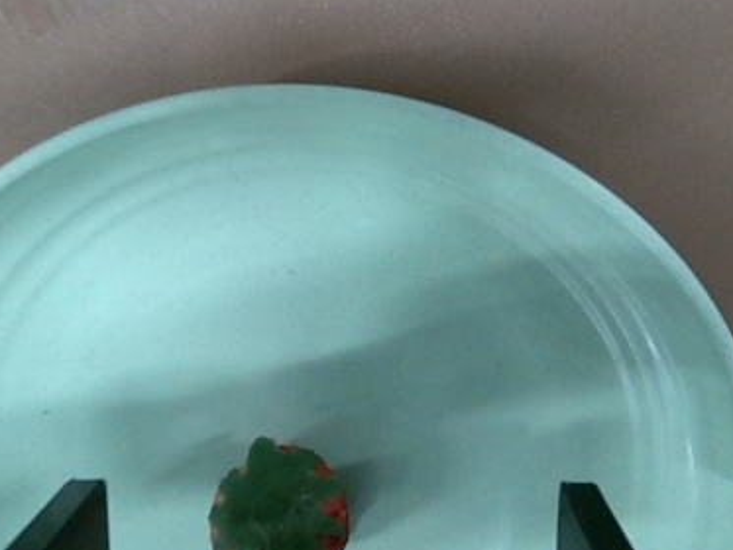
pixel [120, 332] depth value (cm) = 17.5
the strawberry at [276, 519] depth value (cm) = 16.2
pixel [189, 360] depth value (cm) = 17.8
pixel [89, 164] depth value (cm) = 14.5
